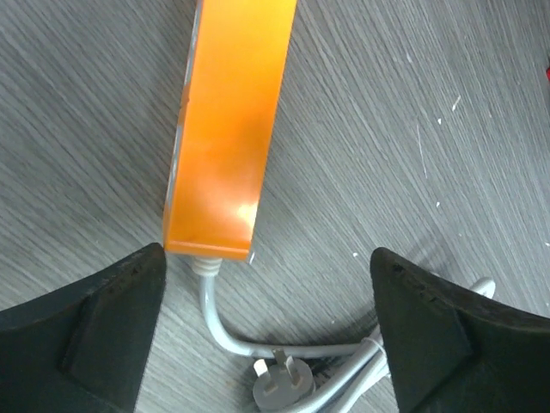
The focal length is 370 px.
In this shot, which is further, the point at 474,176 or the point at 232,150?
the point at 474,176

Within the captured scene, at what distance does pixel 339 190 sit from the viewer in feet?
0.711

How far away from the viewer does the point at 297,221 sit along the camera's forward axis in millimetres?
209

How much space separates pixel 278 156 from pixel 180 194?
0.270 ft

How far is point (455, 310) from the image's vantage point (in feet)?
0.267

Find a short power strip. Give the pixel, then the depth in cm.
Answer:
(228,129), 12.4 cm

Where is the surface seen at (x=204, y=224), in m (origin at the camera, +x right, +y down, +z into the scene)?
(-0.024, 0.006, 0.128)

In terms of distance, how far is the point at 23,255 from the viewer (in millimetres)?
155

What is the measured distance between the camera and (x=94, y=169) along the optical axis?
0.522 feet

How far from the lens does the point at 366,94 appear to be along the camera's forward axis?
21.1 centimetres

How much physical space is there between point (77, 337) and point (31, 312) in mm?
11

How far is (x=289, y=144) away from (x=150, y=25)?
84 mm

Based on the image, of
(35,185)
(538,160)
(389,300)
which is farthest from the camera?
(538,160)

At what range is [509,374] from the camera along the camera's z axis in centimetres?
6.2

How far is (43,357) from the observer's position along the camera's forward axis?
69 millimetres

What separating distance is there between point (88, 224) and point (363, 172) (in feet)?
0.492

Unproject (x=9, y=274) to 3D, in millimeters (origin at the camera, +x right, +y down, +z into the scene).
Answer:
(-112, 29, 155)

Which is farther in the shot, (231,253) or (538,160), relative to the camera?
(538,160)
